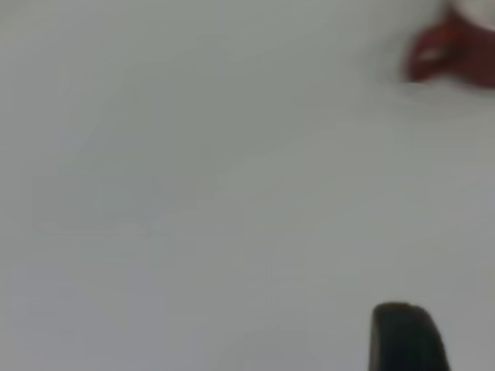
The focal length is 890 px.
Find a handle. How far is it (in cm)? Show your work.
Position in the image: (436, 49)
Edges: (406, 65), (461, 38)
Apparent span = sqrt((461 - 406)**2 + (65 - 38)**2) = 61 px
Real span ~ 4.7 cm
Distance = focal length * real span / apparent span = 890 * 4.7 / 61 = 68.6 cm
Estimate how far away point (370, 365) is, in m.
0.106
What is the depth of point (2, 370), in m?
0.658
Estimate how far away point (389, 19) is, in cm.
71.5
